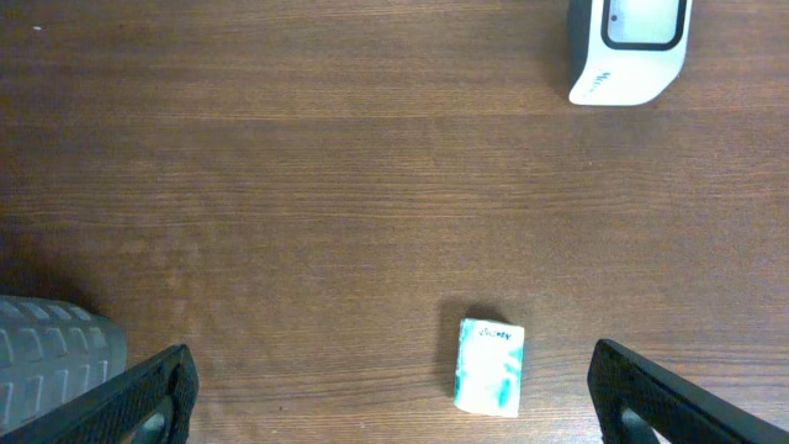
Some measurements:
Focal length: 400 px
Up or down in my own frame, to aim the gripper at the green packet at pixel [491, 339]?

down

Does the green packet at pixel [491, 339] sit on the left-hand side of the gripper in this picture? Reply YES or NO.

NO

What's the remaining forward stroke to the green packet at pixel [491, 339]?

195 millimeters

